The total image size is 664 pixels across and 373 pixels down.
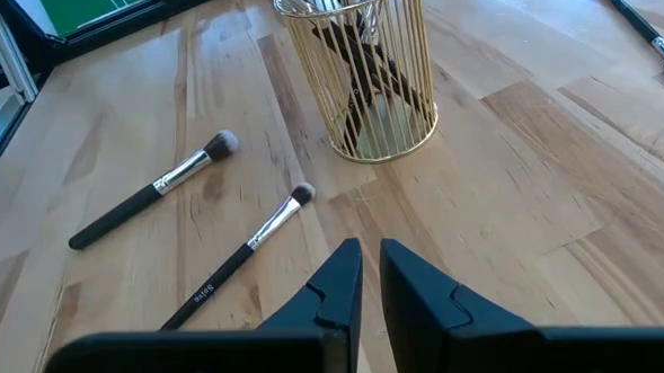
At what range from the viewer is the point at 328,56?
0.664 ft

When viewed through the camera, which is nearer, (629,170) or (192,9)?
(629,170)

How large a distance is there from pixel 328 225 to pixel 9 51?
58.8 cm

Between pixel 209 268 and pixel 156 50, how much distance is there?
16.36 inches

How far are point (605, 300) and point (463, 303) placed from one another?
0.412 ft

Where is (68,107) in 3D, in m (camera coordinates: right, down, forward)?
(-0.334, -0.100, 0.468)

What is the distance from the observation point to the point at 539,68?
0.259 metres

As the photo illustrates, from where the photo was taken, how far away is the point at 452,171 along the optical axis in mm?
220

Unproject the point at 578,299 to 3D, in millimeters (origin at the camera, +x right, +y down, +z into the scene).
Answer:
(106, 48, 153)

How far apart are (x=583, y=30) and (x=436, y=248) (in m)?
0.220

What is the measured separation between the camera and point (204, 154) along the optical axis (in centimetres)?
29.1

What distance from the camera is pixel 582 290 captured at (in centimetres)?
15.5

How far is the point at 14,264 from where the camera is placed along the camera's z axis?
285 millimetres

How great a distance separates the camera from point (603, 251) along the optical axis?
0.535 ft

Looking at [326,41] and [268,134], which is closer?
[326,41]

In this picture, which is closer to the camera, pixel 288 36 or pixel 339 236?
pixel 339 236

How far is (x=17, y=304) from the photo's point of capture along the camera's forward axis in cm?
25.4
